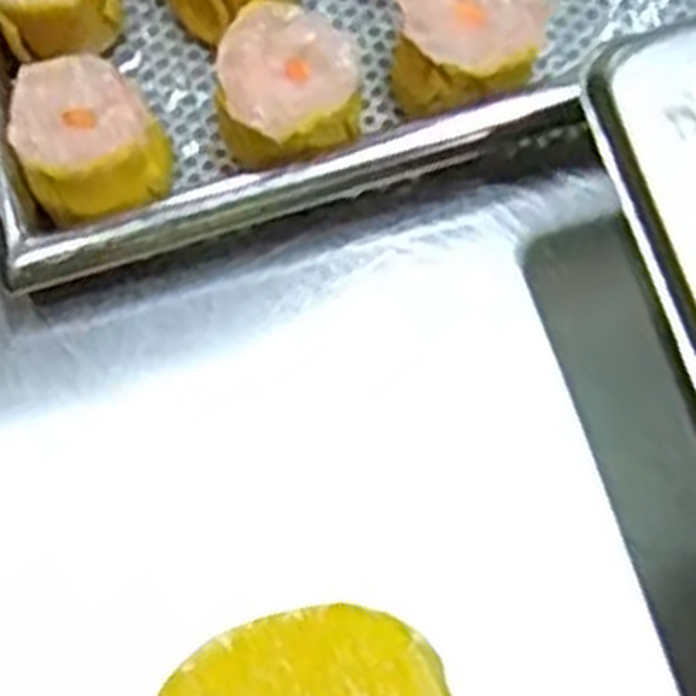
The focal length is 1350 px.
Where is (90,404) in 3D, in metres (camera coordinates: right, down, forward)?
(-0.067, 0.015, 0.349)

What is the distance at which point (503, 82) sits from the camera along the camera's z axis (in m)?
0.325

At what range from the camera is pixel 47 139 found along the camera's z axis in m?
0.317

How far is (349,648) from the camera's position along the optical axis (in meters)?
0.315

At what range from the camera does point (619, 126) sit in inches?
11.05

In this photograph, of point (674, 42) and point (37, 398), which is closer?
point (674, 42)

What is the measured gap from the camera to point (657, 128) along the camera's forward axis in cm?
28.0

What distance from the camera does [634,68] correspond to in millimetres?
284

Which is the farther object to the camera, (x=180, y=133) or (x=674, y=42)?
(x=180, y=133)

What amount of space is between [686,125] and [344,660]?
0.466ft

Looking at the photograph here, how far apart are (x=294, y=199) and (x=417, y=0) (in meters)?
0.056

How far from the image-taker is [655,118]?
280 millimetres

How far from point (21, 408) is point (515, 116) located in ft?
0.474

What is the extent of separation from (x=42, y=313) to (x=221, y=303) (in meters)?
0.047

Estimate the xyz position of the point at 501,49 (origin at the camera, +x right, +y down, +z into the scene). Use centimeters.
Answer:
(3.6, -7.0, 32.0)

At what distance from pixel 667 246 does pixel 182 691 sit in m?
0.149

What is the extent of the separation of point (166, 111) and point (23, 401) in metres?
0.085

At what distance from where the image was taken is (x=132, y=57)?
0.357 metres

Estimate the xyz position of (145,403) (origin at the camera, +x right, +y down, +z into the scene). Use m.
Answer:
(-0.053, 0.015, 0.353)

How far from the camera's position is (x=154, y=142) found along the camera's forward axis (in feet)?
1.065
